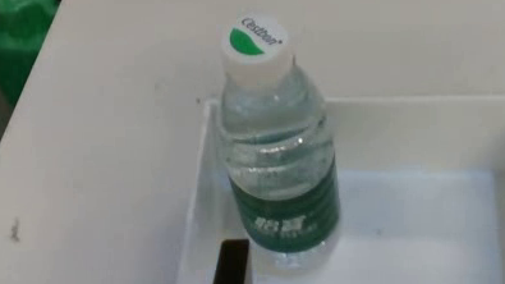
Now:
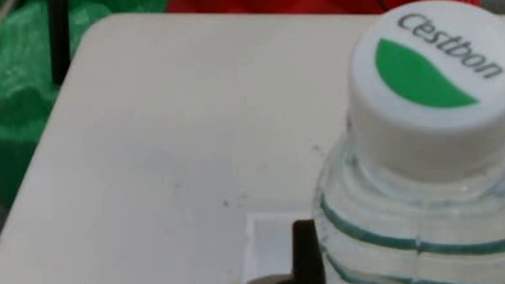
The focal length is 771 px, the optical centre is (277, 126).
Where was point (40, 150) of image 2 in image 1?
[42, 55]
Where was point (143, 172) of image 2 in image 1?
[129, 74]
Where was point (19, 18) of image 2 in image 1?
out of view
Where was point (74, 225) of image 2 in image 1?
[70, 117]
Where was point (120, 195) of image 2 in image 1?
[109, 93]
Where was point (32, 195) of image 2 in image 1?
[35, 92]
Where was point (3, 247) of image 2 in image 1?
[10, 134]
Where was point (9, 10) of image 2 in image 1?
out of view
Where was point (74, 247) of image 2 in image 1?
[69, 134]
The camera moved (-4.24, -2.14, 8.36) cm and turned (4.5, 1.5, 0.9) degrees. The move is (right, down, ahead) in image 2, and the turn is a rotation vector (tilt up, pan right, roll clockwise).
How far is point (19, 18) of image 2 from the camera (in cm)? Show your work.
Same point in image 1: out of view, so can't triangulate
Depth ≈ 71.9 cm
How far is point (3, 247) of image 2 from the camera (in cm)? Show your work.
Same point in image 1: (10, 134)
Lens distortion: small
Corrected for the turn = (10, 134) rotated by (-4.5, -1.5, -0.9) degrees = (-13, 200)
Shift in y = 200 - 247 = -47 px
Pixels from centre = 200 - 126 = 74 px
Depth = (focal length · move down - pixels from centre · move ahead) / shift = (771 · (-2.14) - 74 · 8.36) / (-47) = (-1649.94 - 618.64) / (-47) = -2268.58 / (-47) = 48.3 cm
